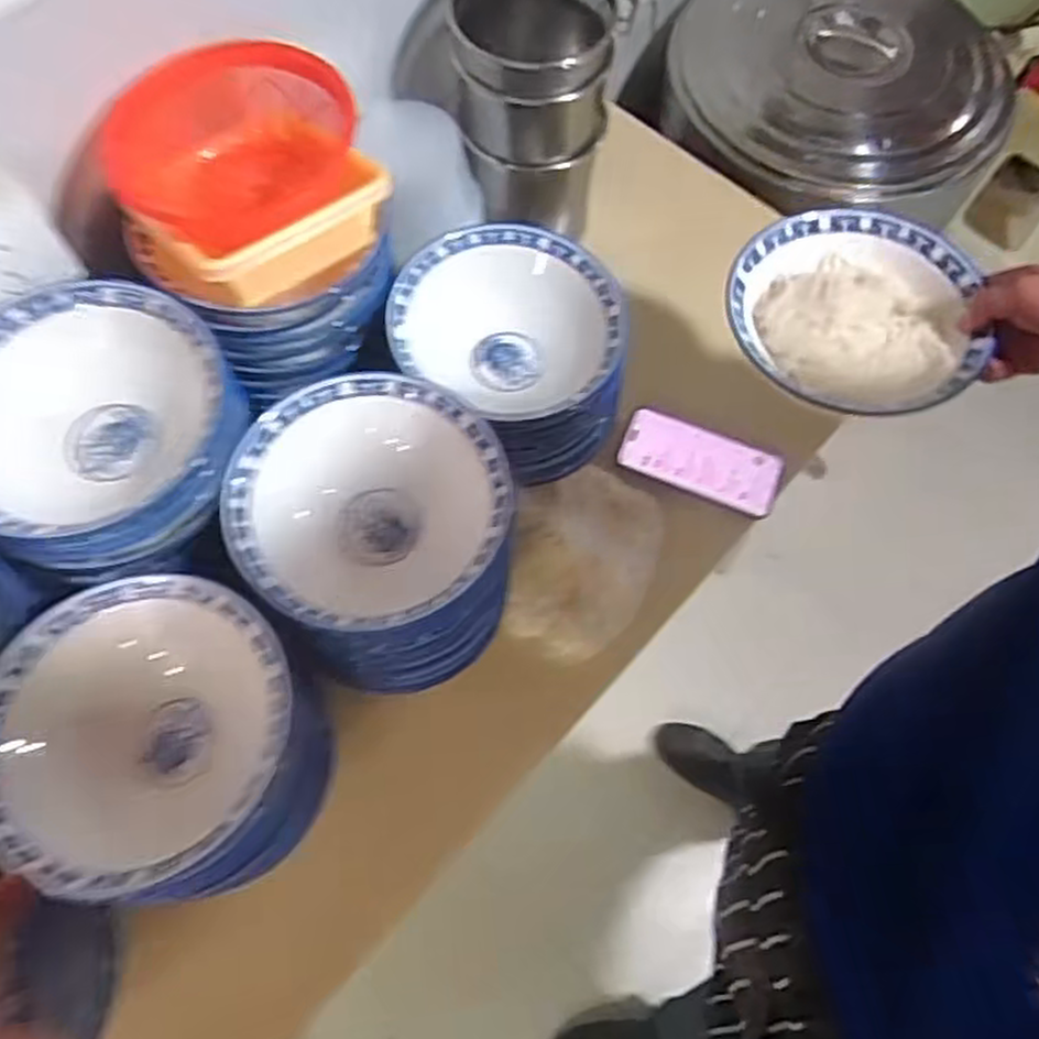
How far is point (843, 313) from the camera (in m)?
0.667
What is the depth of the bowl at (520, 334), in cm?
75.8
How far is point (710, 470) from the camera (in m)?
0.897
